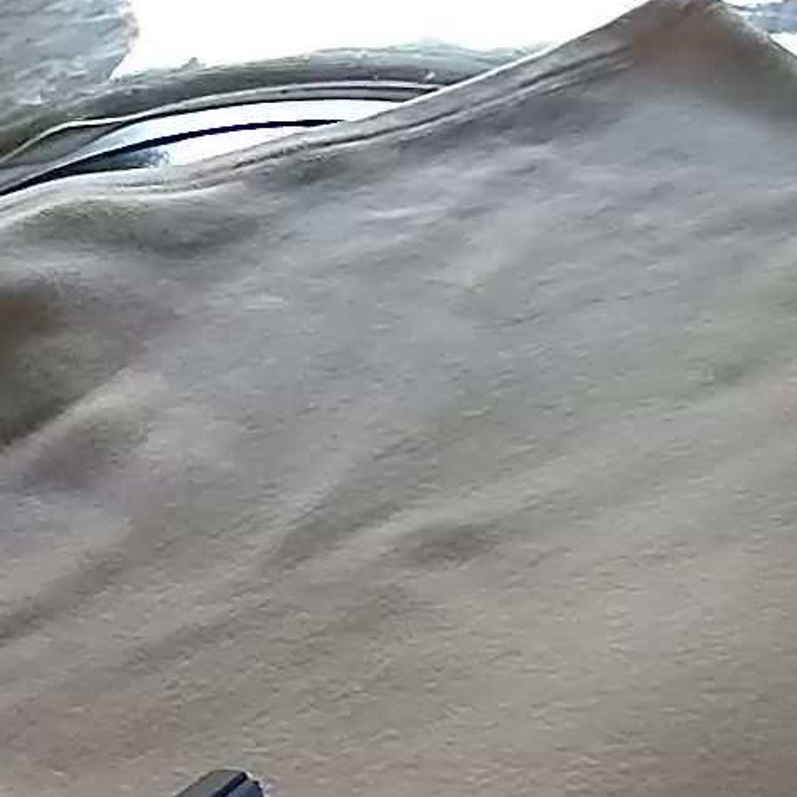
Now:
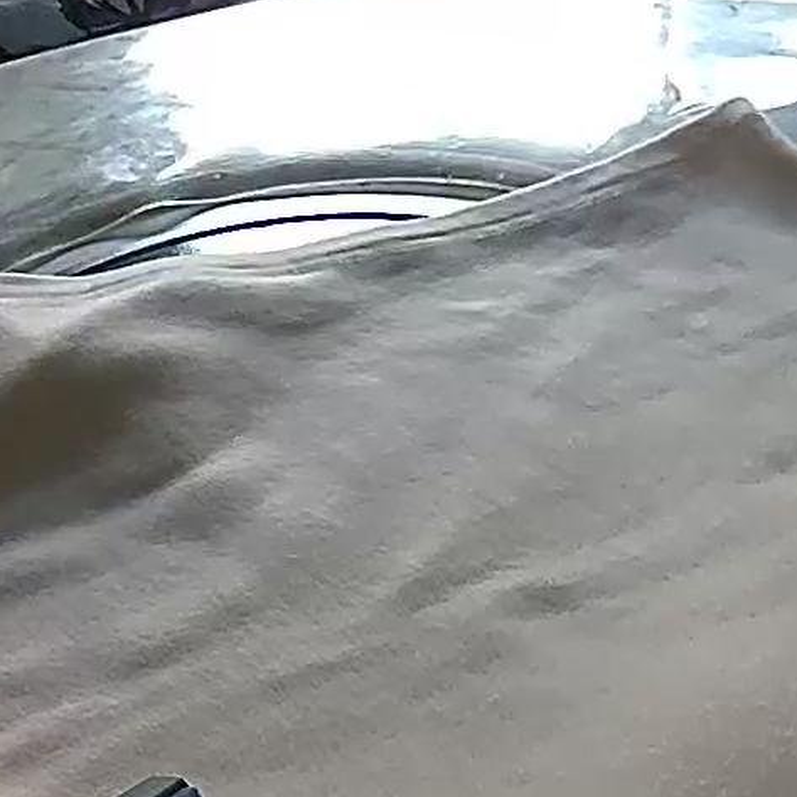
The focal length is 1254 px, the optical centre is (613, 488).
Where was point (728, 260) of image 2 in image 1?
[675, 153]
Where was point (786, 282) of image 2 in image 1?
[739, 174]
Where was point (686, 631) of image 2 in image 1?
[613, 578]
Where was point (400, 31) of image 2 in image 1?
out of view
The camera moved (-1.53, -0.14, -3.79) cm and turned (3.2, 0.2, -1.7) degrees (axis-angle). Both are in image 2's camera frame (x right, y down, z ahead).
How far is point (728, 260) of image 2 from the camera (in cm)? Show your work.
Match in image 1: (675, 153)
Lens distortion: too large to triangulate
Depth ≈ 34.3 cm
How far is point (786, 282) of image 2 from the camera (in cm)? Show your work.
Match in image 1: (739, 174)
Lens distortion: too large to triangulate
Depth ≈ 33.2 cm
